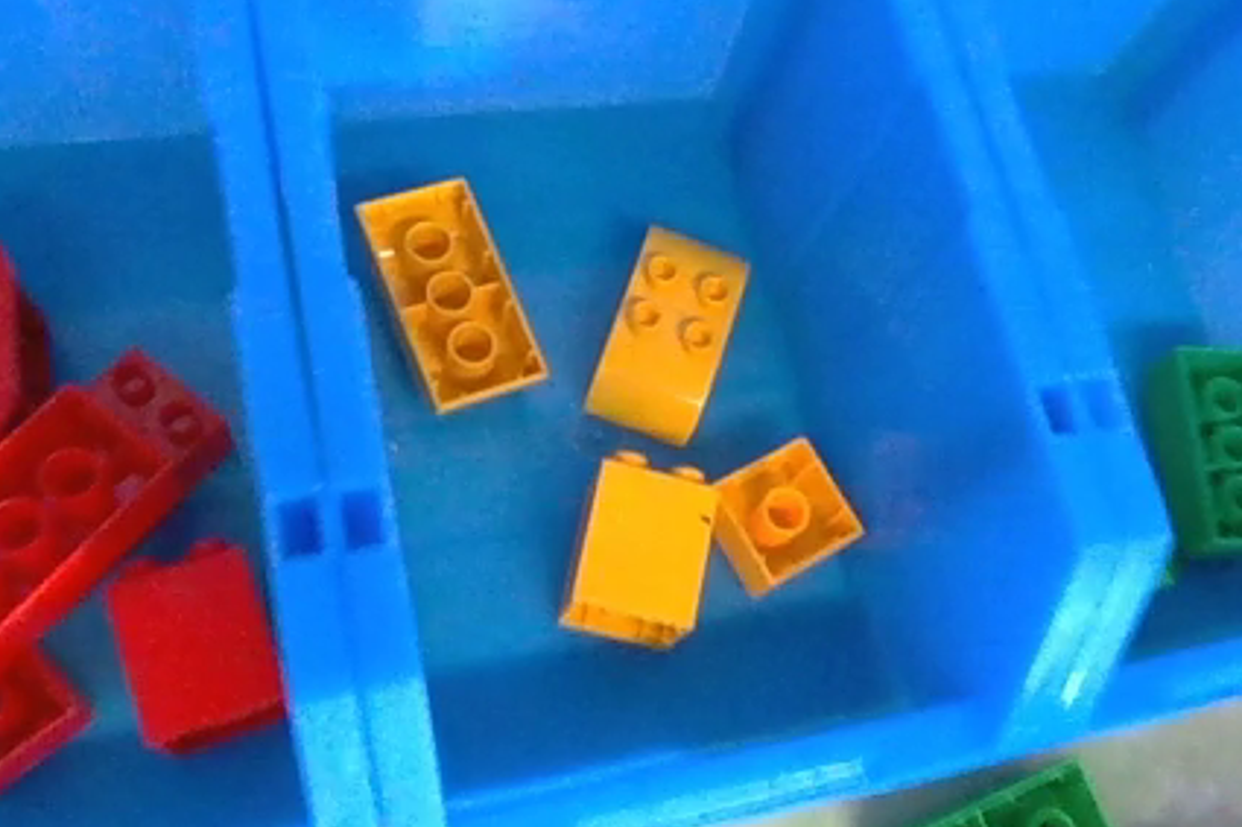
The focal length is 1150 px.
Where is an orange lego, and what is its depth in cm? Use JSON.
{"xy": [466, 331], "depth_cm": 30.7}
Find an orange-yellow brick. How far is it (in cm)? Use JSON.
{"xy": [784, 515], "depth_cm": 32.1}
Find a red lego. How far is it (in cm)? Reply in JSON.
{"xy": [200, 661], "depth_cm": 26.2}
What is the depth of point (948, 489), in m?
0.276
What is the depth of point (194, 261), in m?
0.321
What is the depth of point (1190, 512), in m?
0.350
